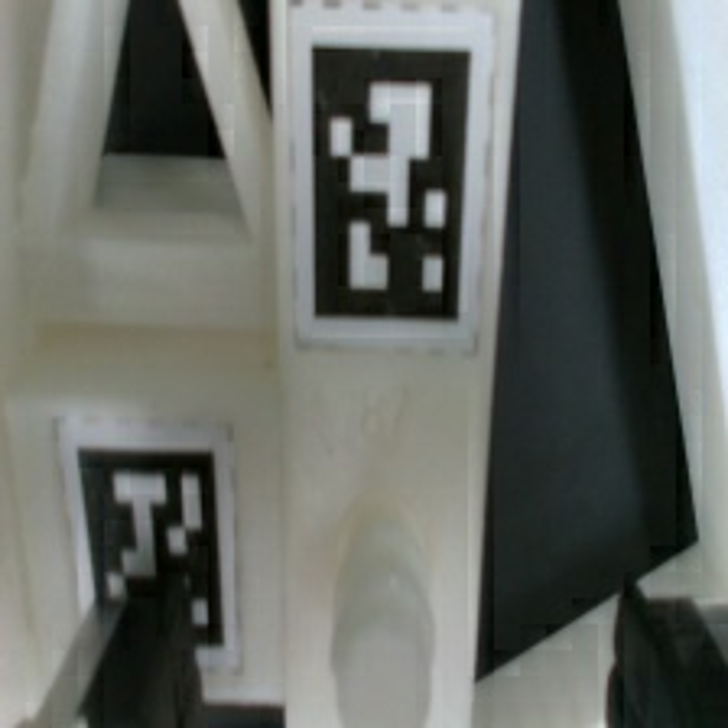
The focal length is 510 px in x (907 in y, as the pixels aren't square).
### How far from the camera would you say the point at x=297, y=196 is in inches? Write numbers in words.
Three inches.

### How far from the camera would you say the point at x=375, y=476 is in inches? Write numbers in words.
Three inches.

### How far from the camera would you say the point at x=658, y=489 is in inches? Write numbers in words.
Seven inches.

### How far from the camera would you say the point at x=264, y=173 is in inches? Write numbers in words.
Three inches.

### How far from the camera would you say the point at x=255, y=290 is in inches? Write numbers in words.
Three inches.

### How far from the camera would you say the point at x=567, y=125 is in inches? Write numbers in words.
Six inches.

